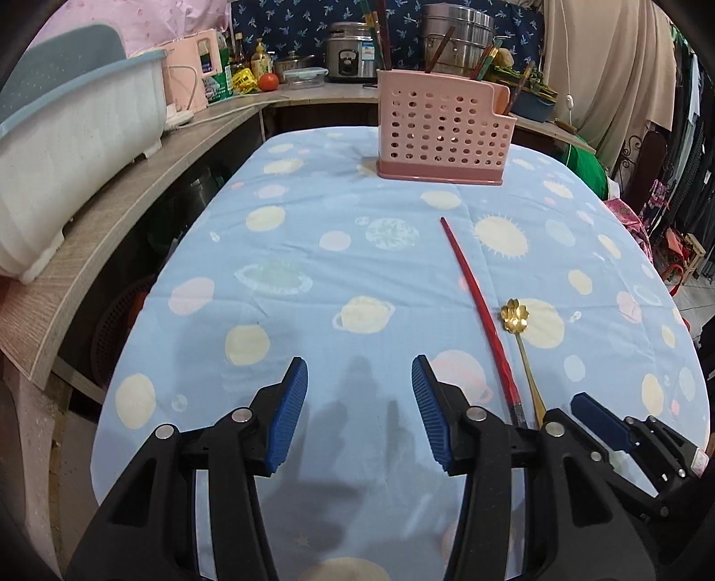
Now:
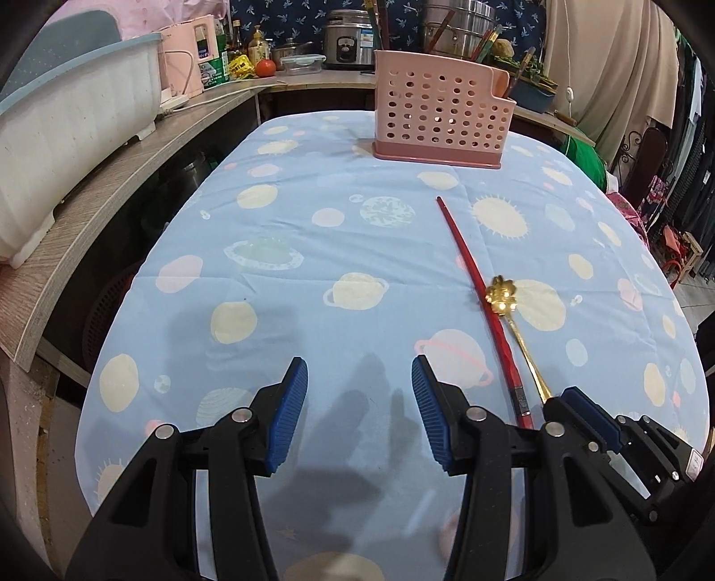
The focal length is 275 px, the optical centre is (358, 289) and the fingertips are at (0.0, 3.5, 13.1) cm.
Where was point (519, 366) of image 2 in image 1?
[518, 384]
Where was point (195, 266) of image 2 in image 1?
[208, 289]
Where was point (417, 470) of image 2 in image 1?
[415, 476]
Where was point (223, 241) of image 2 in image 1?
[233, 263]
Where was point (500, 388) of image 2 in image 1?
[500, 404]
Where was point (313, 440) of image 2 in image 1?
[318, 452]
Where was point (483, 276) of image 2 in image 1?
[485, 296]
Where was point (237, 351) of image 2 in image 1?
[251, 372]
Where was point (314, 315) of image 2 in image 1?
[323, 338]
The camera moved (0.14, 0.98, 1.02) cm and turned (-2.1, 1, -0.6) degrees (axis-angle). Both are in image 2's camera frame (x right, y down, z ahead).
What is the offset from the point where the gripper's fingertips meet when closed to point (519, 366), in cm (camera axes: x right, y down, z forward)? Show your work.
In image 1: (518, 384)
Lens distortion: too large to triangulate
Estimated depth ≈ 15.5 cm
Right of the camera ≈ 10.7 cm
Down from the camera ≈ 5.1 cm
Offset = (right, down, depth) - fingertips = (10.7, 5.1, 15.5) - (0.0, 3.5, 13.1) = (10.7, 1.6, 2.4) cm
Between the fingers? no
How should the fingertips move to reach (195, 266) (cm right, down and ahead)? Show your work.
In image 1: (208, 289)
Lens distortion: too large to triangulate
Estimated depth ≈ 20.6 cm
Right of the camera ≈ -13.9 cm
Down from the camera ≈ -2.0 cm
Offset = (right, down, depth) - fingertips = (-13.9, -2.0, 20.6) - (0.0, 3.5, 13.1) = (-13.9, -5.5, 7.5) cm
Between the fingers? no
